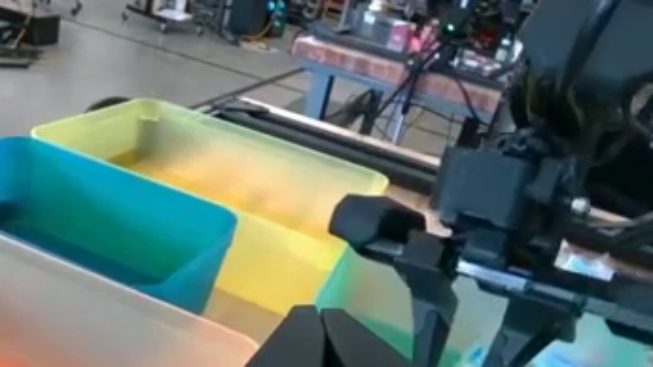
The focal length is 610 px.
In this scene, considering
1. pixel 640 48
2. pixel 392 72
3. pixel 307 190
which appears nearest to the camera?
pixel 640 48

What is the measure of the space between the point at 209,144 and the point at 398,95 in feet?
4.115

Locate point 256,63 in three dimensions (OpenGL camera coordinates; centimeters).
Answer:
(-57.4, 95.3, -498.4)

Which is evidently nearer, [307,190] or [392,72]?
[307,190]

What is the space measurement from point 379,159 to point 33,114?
312.0cm

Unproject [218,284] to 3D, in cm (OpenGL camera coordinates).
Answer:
(-8.1, -7.6, -44.8)

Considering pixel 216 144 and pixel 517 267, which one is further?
pixel 216 144

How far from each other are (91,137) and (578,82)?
15.93 inches

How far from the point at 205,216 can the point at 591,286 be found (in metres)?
0.241

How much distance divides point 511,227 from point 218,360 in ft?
0.509

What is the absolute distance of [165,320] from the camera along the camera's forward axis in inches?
11.61

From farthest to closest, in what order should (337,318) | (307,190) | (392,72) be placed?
(392,72)
(307,190)
(337,318)

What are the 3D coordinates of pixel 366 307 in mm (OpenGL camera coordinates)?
(27, -87, -426)

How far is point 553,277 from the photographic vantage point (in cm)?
31.8

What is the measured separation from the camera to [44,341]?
31.7 cm

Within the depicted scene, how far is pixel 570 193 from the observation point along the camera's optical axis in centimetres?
32.0

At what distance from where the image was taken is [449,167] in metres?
0.315

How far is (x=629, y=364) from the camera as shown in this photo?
1.215 feet

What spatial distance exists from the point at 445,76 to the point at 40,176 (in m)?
1.482

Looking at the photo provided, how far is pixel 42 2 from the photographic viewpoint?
4876 millimetres

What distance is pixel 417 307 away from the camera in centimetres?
35.8

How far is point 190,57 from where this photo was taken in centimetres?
530.8

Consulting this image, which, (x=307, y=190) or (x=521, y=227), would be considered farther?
(x=307, y=190)
